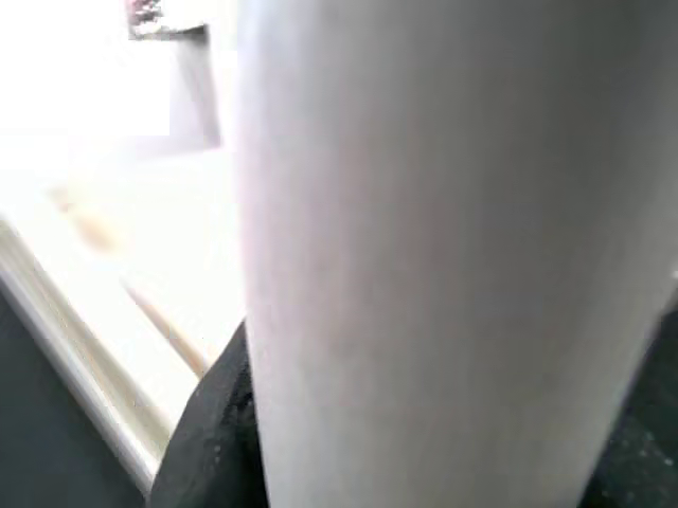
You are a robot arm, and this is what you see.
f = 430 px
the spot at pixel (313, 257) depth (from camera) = 4.9 cm.
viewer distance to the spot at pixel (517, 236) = 4.5 cm.
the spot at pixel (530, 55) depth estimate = 3.9 cm.
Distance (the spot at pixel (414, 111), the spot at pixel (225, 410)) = 5.0 cm.
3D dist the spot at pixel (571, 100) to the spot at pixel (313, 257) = 3.0 cm.
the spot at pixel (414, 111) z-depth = 4.1 cm.
